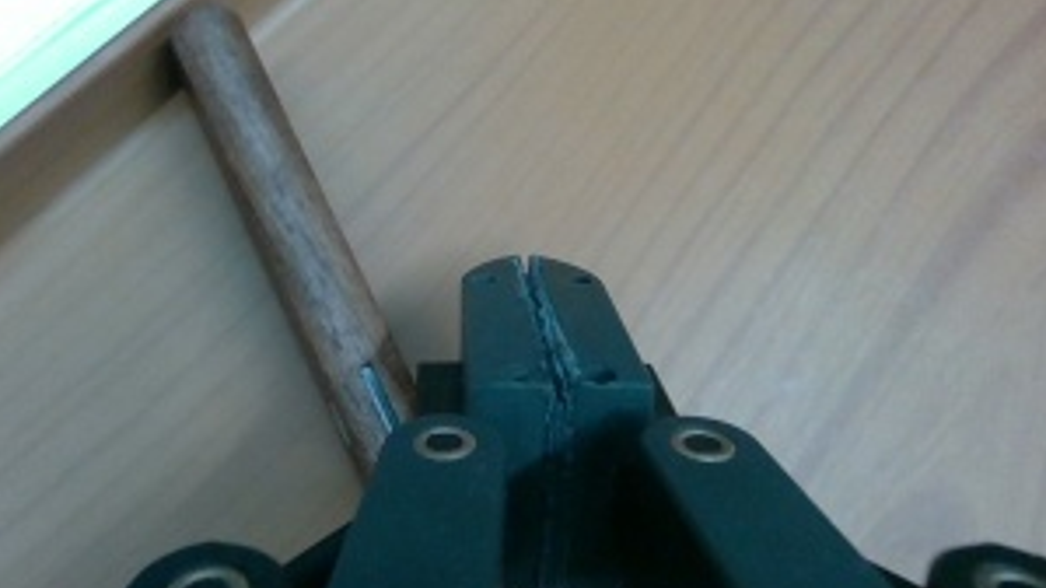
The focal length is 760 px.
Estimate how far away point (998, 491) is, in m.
0.122
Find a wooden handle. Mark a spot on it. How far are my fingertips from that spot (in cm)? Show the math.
Where the fingertips would meet: at (527, 316), depth ≈ 11.2 cm
Wooden handle: at (302, 243), depth ≈ 10.4 cm
Forward = object depth - fingertip depth = 10.4 - 11.2 = -0.8 cm
Right of the fingertips ≈ -3.1 cm
Down from the fingertips ≈ -1.1 cm
Total distance = √(forward² + right² + down²) = √((-0.8)² + (-3.1)² + (-1.1)²) = 3.4 cm
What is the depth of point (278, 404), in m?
0.106
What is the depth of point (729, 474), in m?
0.066
